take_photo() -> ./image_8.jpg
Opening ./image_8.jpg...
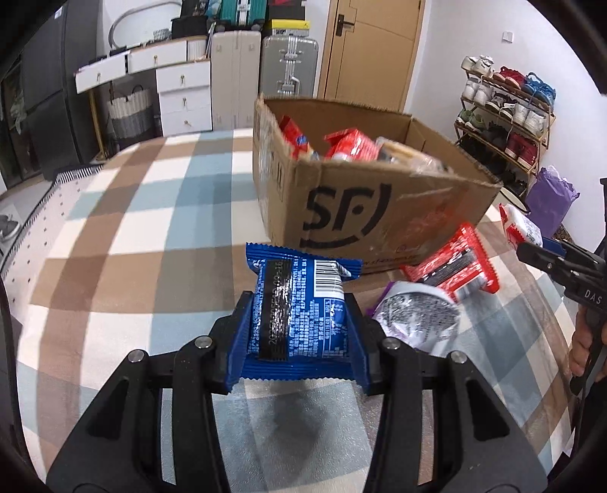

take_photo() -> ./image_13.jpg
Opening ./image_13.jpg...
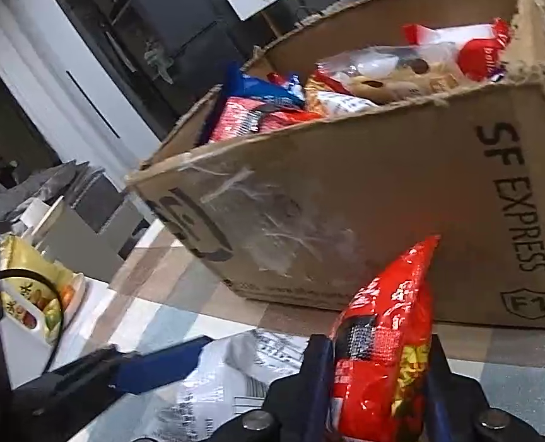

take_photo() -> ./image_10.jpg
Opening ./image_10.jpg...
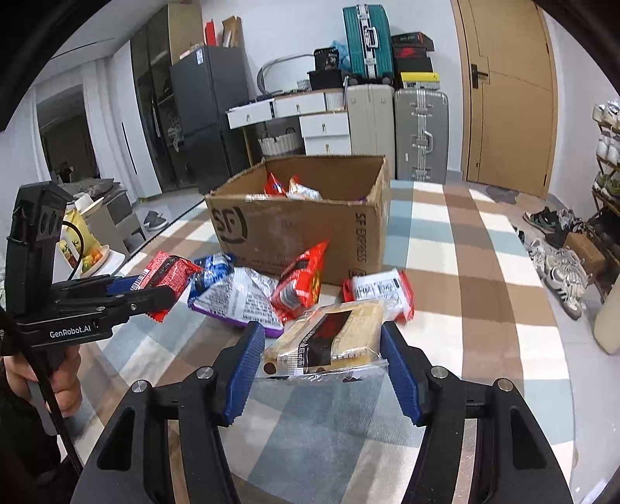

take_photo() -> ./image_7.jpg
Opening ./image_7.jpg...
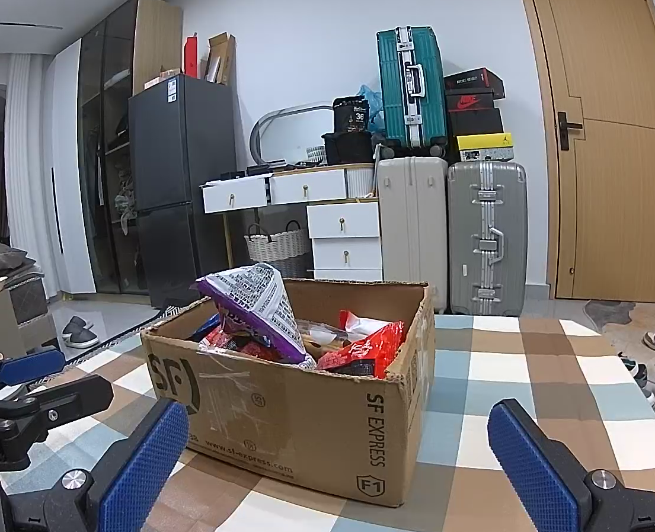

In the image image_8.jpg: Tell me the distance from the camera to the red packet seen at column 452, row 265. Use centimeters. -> 17.4
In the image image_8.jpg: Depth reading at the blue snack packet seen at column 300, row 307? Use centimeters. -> 10.7
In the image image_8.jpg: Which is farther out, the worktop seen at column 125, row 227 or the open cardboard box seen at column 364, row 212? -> worktop
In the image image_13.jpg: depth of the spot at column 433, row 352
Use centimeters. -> 9.9
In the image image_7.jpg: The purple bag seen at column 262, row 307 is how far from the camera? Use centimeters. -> 24.4
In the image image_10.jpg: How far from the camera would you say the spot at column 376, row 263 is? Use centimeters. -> 22.8
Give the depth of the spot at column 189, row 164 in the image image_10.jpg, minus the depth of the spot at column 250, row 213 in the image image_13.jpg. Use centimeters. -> 191.9
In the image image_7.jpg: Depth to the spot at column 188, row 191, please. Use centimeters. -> 201.5
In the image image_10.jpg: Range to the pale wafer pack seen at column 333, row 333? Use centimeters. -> 12.0
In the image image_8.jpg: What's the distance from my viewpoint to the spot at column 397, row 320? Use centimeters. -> 14.4
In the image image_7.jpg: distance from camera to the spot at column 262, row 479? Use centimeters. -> 23.3
